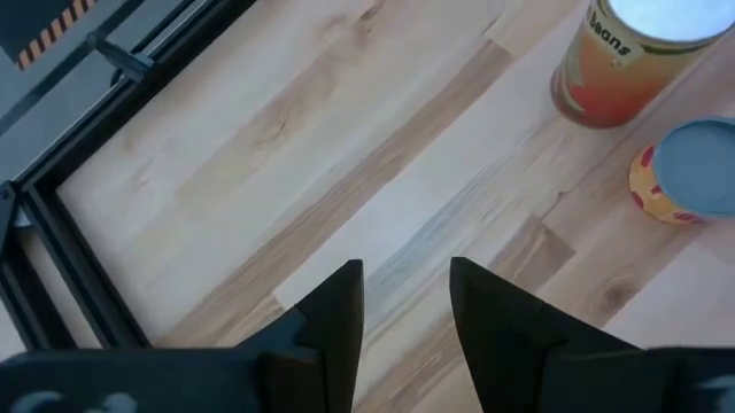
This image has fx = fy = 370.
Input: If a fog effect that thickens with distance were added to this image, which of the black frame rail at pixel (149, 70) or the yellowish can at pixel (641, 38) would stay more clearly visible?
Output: The yellowish can
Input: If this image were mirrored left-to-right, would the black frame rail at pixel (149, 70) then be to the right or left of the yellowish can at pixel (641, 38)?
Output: Right
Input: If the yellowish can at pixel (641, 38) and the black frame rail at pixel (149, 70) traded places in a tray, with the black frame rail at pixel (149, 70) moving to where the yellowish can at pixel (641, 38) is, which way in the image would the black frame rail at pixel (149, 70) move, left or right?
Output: Right
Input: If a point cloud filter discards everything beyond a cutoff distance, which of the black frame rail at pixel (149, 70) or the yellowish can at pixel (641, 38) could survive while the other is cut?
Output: The yellowish can
